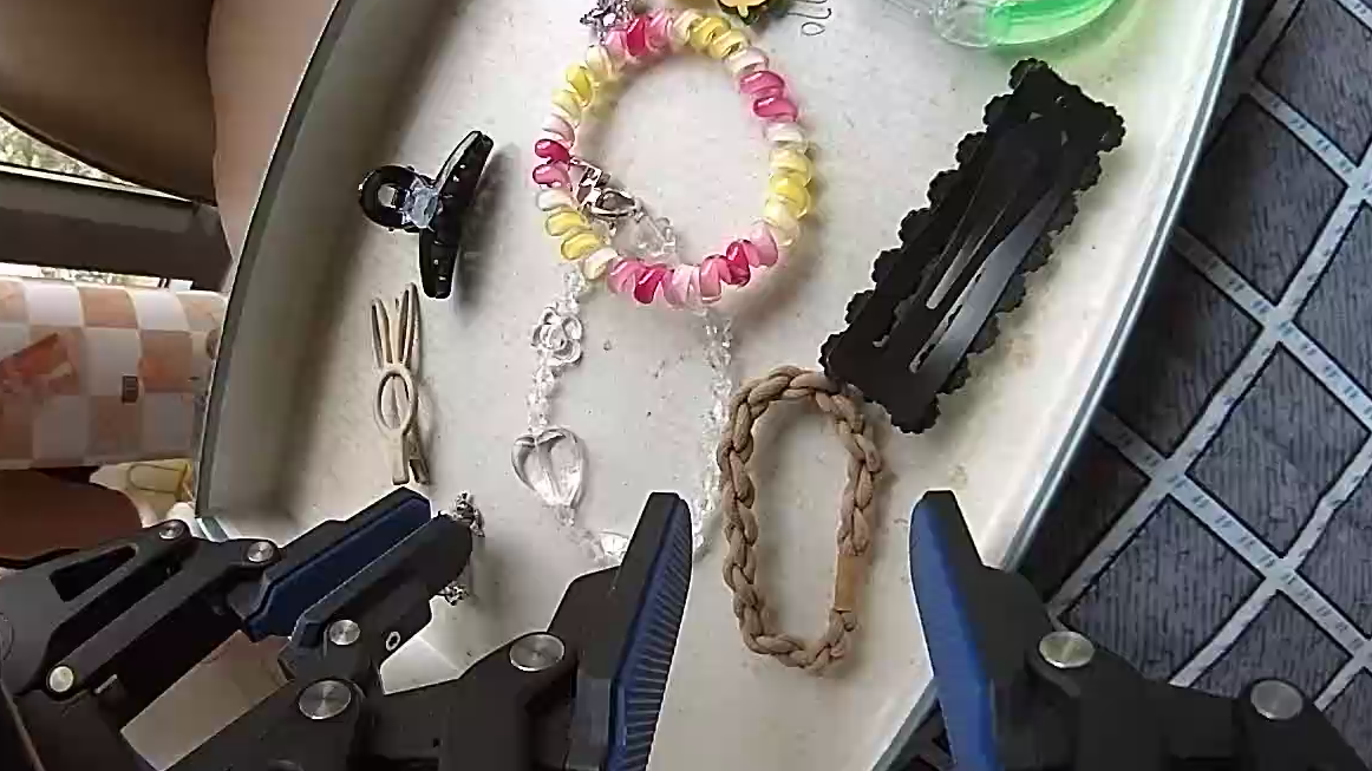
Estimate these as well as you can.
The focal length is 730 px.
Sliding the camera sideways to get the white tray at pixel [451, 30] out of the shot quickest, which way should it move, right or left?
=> right
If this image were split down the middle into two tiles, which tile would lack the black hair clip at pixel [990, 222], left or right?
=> left
